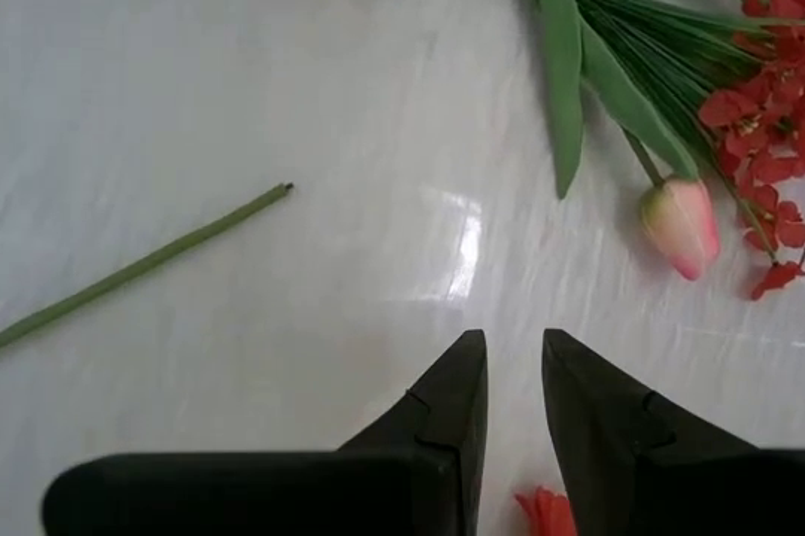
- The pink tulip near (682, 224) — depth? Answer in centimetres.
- 21 cm.
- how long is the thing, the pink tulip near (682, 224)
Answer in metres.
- 0.05 m.
